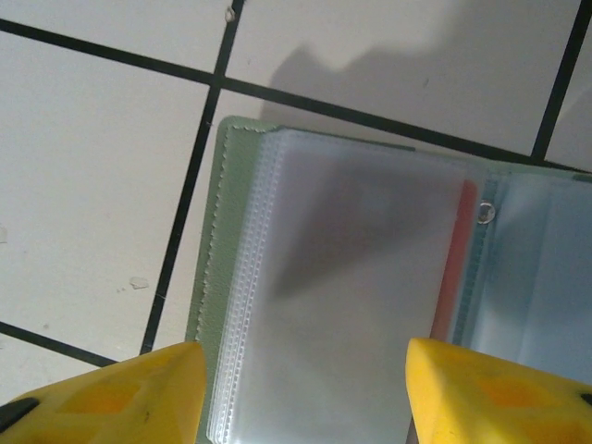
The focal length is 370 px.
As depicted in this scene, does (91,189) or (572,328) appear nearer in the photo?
(572,328)

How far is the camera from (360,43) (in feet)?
0.362

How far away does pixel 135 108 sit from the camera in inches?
4.67

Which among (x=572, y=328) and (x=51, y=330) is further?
(x=51, y=330)

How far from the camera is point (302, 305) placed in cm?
10.4

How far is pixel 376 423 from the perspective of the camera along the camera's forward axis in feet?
0.339

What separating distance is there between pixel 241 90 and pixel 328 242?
0.182 ft

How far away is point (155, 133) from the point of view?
0.388ft

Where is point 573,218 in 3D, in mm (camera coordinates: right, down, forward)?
(77, -2, 100)

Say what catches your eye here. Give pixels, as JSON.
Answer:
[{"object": "small ring", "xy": [486, 213]}]

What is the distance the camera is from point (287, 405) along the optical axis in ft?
0.344

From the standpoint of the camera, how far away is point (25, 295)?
125 mm

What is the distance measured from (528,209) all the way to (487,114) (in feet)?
0.100

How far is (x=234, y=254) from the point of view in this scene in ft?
0.361

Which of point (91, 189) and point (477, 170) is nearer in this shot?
point (477, 170)

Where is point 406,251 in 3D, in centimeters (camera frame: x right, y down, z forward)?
(3.0, 0.7, 10.0)

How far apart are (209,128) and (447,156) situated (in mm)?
74
